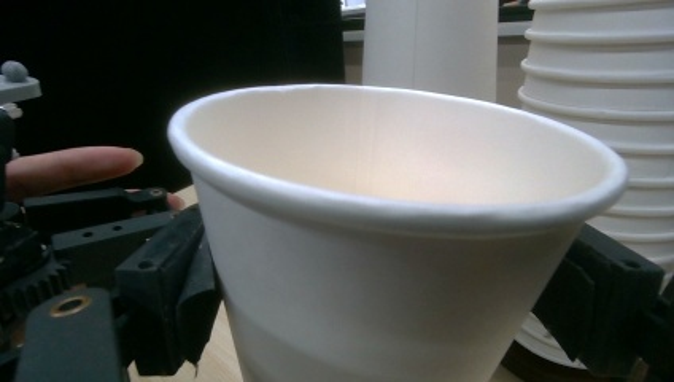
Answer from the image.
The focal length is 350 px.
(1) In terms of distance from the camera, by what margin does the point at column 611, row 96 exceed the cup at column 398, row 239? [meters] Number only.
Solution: 0.092
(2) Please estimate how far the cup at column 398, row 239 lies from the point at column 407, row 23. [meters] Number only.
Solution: 0.155
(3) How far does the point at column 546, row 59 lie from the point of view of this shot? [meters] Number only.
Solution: 0.154
